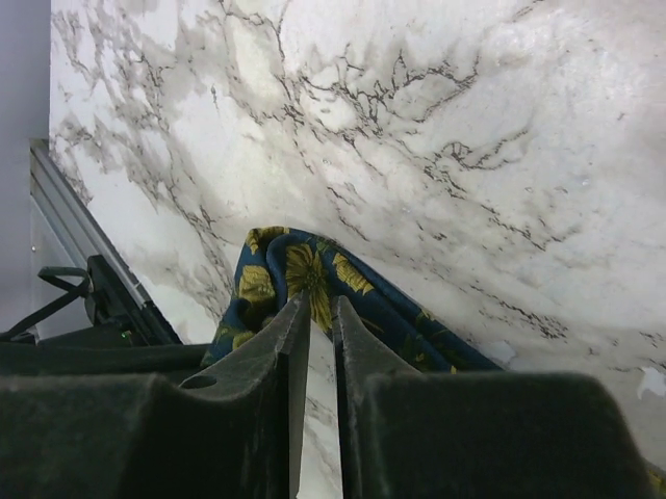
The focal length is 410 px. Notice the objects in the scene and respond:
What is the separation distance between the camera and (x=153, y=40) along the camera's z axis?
0.249 meters

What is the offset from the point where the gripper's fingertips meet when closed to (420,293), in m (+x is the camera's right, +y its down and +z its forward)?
(0.037, -0.004, 0.002)

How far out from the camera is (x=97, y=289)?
36.2 cm

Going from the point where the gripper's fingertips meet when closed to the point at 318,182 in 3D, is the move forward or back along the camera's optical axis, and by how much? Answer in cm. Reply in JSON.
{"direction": "forward", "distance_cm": 2.7}

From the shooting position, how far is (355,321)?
0.115 meters

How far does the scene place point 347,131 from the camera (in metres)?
0.162

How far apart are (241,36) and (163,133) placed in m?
0.094

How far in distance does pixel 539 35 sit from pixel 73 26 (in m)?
0.367

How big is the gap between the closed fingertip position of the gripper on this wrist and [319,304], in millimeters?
24

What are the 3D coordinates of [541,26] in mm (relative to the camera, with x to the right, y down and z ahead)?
(57, -62, 111)

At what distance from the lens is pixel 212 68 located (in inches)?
8.39

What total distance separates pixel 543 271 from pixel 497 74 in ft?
0.199

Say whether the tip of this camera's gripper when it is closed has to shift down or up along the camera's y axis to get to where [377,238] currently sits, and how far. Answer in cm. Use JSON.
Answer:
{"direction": "up", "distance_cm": 2.5}

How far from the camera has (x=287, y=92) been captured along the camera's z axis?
0.180 m

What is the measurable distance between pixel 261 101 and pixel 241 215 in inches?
2.33

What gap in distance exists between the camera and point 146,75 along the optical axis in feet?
0.854

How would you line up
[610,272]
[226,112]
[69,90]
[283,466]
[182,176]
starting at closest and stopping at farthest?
[283,466] → [610,272] → [226,112] → [182,176] → [69,90]

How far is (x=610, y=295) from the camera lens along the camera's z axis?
0.111 m

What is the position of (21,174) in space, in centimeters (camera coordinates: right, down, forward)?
(-36.2, -9.0, 46.2)

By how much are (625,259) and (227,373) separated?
0.342 ft

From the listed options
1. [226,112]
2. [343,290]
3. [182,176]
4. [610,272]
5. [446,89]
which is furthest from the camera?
[182,176]

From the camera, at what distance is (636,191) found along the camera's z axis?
0.339ft

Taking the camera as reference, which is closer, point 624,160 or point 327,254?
point 624,160

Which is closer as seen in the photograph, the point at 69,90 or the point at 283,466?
the point at 283,466

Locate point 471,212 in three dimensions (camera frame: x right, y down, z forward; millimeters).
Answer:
(44, -13, 133)

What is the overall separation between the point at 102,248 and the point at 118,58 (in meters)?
0.164
